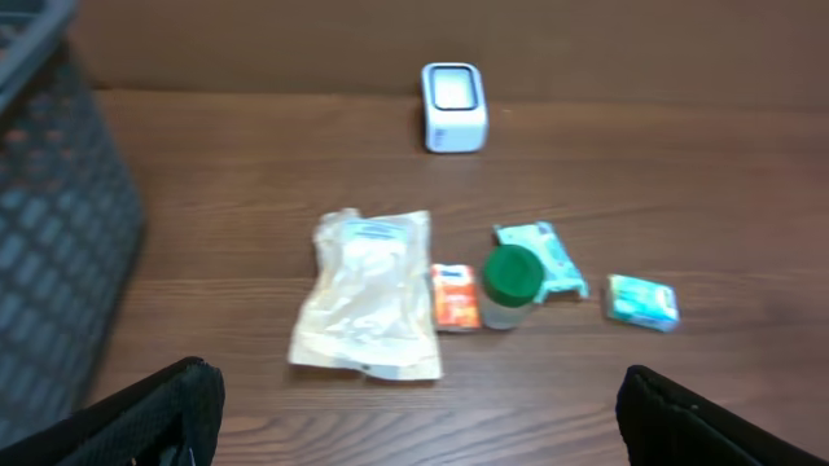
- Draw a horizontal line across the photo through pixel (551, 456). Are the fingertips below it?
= no
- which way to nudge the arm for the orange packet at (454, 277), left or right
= right
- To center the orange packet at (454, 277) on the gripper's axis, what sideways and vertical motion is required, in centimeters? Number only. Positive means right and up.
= [4.5, -19.2]
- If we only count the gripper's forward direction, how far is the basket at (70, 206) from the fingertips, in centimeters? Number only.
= 26.5
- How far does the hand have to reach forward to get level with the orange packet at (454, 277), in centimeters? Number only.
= 35.2
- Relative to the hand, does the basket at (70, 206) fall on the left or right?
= left
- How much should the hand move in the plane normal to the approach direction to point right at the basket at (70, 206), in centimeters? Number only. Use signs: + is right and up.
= [-30.1, -6.6]
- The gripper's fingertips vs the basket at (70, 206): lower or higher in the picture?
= lower
